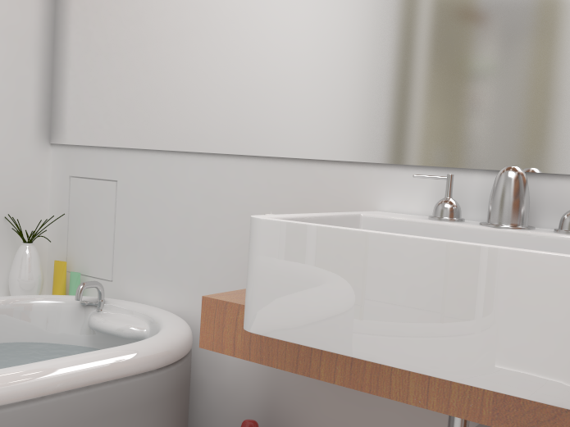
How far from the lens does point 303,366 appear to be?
152cm

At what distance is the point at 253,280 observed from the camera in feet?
4.46

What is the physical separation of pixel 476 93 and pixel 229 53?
0.74 m

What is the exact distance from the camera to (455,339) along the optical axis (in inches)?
44.8

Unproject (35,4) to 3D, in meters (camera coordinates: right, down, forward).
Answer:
(-0.84, -0.70, 2.42)

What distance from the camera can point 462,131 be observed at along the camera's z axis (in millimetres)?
1685

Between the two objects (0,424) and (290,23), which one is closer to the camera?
(0,424)

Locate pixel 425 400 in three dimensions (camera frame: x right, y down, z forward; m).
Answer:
(0.26, 0.35, 1.37)

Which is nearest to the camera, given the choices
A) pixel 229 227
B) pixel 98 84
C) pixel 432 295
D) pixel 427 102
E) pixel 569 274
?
pixel 569 274

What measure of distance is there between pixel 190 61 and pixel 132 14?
0.30 metres

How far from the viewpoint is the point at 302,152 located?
1.93 m

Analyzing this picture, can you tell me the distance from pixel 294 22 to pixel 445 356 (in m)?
1.10

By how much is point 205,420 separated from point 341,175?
2.81ft

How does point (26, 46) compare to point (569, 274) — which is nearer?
point (569, 274)

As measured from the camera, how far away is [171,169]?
2209 mm

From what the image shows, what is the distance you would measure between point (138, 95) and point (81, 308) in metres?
0.69

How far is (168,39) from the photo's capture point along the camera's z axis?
2.19m

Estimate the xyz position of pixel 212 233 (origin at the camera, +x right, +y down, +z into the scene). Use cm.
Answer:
(-21, 6, 212)

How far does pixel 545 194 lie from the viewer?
5.23 feet

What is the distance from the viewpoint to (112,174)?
7.73 ft

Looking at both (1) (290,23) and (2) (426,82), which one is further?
(1) (290,23)

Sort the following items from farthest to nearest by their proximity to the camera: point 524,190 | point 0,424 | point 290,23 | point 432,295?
1. point 290,23
2. point 524,190
3. point 0,424
4. point 432,295

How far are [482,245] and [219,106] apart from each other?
115 cm
